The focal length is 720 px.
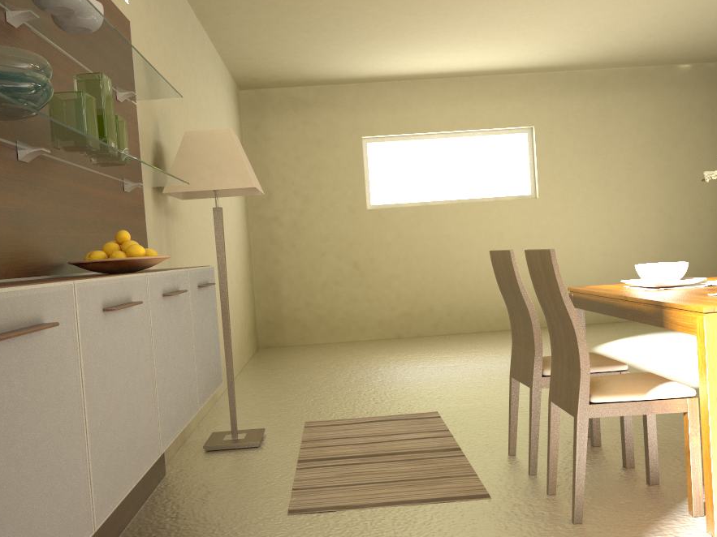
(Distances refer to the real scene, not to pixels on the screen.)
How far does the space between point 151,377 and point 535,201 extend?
6.93 metres

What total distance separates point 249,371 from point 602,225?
14.8 ft

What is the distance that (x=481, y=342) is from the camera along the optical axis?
25.0 feet

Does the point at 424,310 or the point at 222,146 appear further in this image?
the point at 424,310

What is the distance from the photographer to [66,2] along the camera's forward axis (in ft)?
6.92

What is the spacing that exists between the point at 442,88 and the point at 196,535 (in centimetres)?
662

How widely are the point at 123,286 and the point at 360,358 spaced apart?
521 cm

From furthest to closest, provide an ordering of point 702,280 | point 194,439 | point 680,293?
point 194,439
point 702,280
point 680,293

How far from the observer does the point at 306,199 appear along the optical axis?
27.5 ft

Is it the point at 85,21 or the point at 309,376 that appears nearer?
the point at 85,21

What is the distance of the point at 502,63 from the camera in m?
7.88

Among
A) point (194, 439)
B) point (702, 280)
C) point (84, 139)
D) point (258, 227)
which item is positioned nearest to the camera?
point (84, 139)

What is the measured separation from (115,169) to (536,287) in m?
1.71

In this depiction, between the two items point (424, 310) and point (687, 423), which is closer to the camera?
point (687, 423)

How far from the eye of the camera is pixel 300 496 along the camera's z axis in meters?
3.15

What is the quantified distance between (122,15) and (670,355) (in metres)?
4.95

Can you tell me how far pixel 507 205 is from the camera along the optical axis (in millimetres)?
8446

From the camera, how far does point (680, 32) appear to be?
7096mm

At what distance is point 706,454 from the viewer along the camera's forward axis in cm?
245

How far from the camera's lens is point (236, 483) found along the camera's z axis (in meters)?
3.39

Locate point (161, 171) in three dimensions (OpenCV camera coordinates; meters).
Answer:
(-0.78, -0.39, 2.88)

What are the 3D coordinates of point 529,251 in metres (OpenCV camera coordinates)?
(0.69, -0.07, 2.87)

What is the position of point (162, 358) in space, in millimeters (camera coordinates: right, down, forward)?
(-632, 293, 2328)
